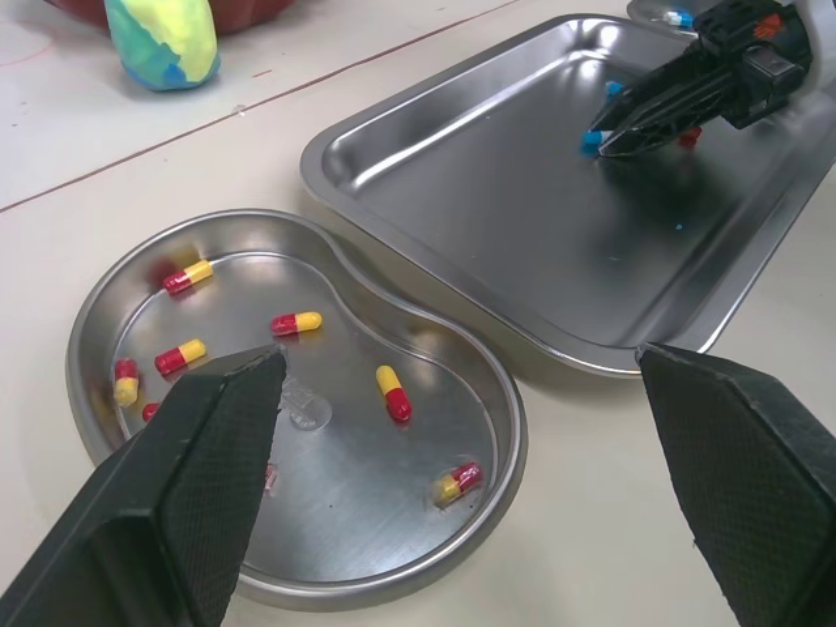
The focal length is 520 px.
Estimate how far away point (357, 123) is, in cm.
27.9
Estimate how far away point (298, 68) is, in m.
0.37
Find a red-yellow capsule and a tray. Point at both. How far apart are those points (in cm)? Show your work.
Red-yellow capsule: at (399, 405), depth ≈ 18.7 cm
Tray: at (349, 534), depth ≈ 16.1 cm
Difference across the image ≈ 3.9 cm
Depth difference = 18.7 - 16.1 = 2.6 cm
Distance = √(difference across the image² + depth difference²) = √(3.9² + 2.6²) = 4.7 cm
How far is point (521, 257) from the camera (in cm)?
24.6
